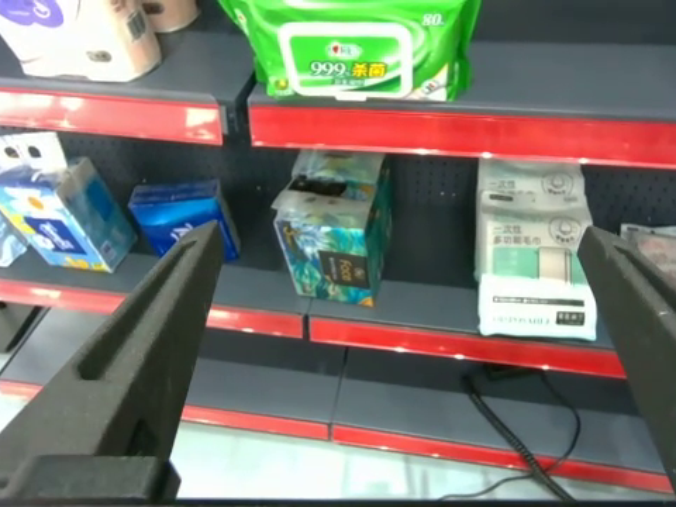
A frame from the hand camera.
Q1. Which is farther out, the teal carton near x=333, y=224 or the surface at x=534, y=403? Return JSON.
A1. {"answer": "surface at x=534, y=403"}

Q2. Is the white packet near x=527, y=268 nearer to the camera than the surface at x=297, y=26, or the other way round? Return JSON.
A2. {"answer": "surface at x=297, y=26"}

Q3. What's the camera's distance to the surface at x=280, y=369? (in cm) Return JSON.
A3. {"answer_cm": 107.5}

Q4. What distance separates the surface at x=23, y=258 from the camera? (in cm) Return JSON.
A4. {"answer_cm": 94.4}

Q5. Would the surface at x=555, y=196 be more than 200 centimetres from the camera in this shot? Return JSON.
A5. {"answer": false}

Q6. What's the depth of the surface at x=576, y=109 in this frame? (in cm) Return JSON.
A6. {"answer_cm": 40.0}

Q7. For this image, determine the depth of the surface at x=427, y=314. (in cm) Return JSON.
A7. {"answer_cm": 72.5}

